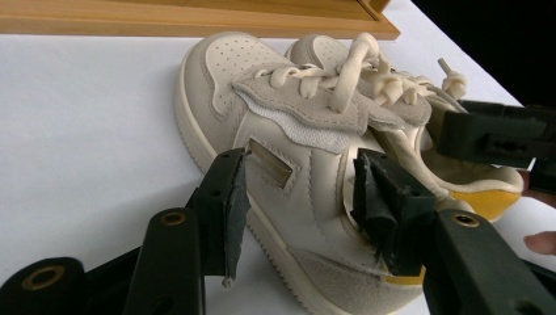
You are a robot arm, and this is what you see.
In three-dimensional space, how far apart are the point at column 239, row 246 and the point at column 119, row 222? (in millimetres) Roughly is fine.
60
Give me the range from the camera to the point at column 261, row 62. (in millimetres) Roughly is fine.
149
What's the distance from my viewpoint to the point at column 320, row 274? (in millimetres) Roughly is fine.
115
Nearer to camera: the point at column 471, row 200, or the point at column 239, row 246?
point at column 239, row 246
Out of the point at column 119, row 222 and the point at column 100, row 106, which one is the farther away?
point at column 100, row 106
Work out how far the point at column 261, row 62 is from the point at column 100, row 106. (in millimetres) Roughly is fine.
84
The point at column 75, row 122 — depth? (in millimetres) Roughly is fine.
132
